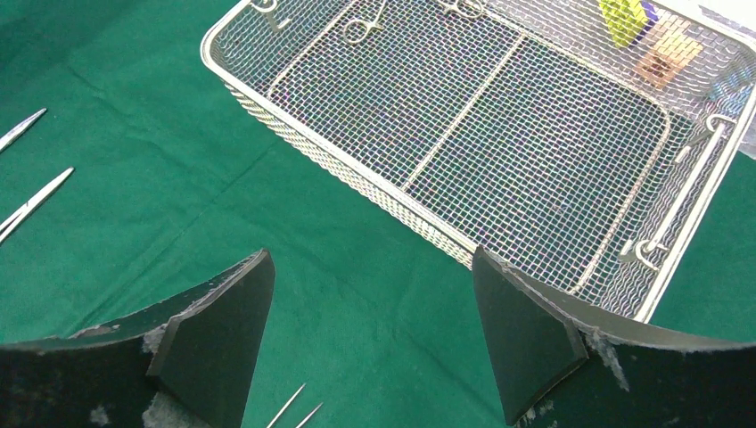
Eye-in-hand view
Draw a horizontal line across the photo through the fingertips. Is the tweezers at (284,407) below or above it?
below
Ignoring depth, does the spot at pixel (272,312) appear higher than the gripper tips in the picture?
no
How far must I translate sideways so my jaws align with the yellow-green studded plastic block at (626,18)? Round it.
right 8 inches
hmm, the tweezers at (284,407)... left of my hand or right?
left
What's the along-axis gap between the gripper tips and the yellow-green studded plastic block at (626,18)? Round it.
around 10 inches
